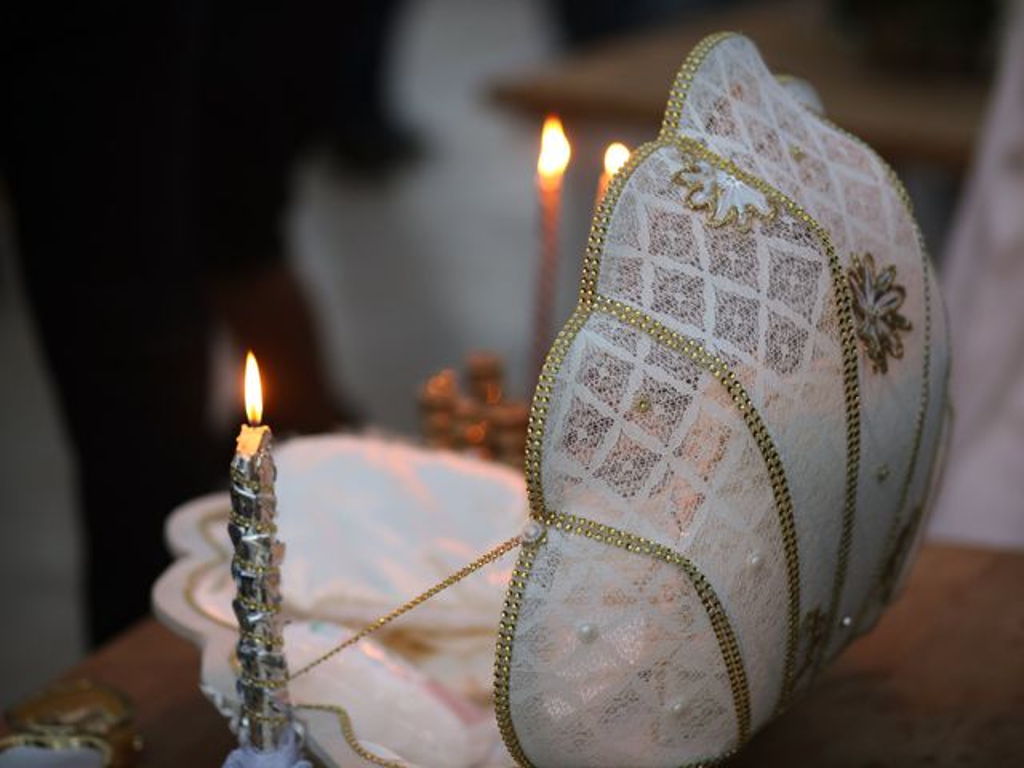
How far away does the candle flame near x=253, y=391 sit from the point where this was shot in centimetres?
111.8
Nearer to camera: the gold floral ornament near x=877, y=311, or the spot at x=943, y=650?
gold floral ornament near x=877, y=311
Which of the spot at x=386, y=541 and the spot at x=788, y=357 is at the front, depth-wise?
spot at x=788, y=357
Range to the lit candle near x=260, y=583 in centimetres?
111.7
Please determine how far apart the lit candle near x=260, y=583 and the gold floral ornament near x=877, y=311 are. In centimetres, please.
29.7
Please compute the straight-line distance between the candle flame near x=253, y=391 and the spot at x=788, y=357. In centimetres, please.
22.6
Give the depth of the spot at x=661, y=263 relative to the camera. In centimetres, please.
111.0
